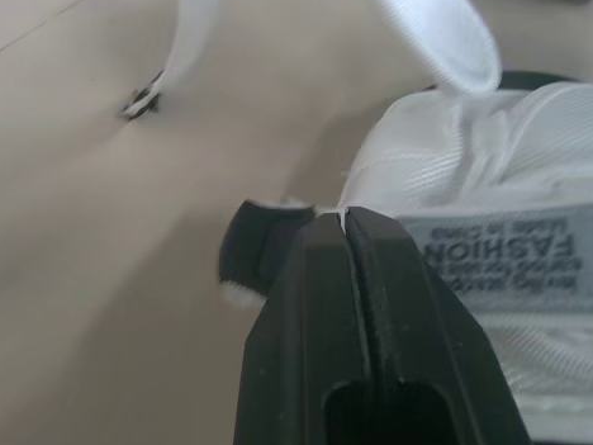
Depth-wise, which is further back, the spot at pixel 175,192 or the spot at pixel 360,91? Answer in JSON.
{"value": "spot at pixel 360,91"}

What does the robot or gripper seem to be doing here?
The gripper seems to be grasping or handling part of a white fabric item.

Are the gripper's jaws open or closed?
The jaws look closed, with their tips together.

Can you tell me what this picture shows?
A dark gripper reaches toward a white mesh-like fabric item with a printed label and a black piece beside it, all on a plain beige surface.

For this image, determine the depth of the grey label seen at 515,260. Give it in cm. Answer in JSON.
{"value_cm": 8.1}

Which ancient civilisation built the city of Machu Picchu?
The Inca built Machu Picchu in the 15th century.

